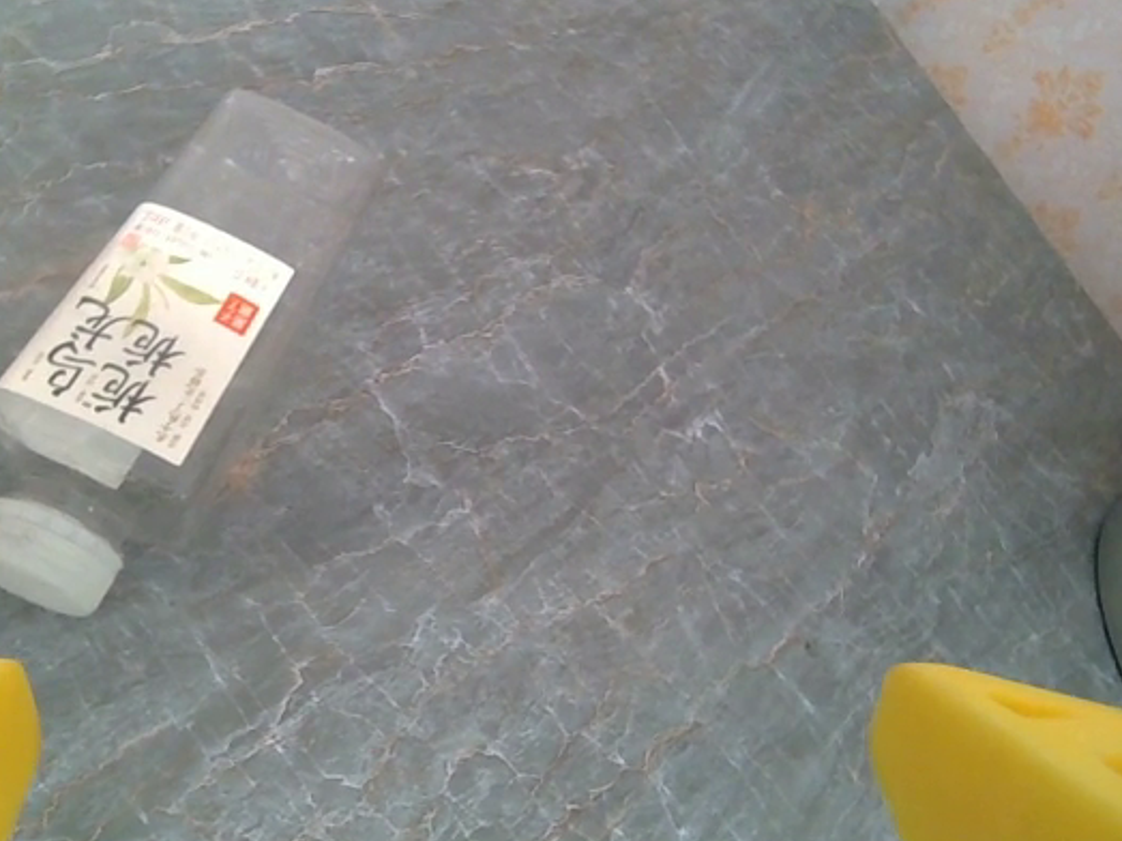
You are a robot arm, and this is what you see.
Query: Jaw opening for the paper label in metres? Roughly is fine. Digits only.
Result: 0.06
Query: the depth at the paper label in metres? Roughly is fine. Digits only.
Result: 0.26
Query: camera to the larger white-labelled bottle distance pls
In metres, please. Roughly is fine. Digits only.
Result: 0.25
